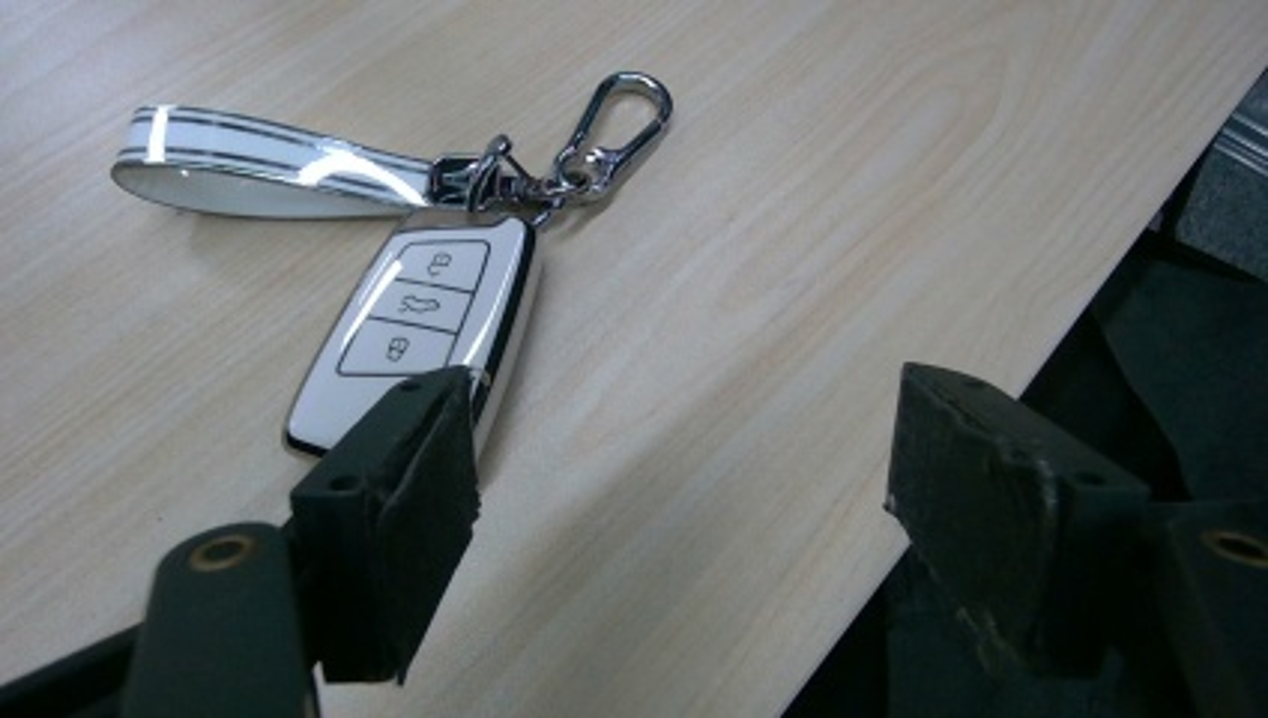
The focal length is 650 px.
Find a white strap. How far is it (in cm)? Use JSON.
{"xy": [207, 160], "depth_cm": 14.6}
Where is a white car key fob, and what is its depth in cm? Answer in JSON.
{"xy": [435, 315], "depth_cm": 13.6}
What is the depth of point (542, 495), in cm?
13.8
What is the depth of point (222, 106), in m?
0.177
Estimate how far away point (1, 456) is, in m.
0.139
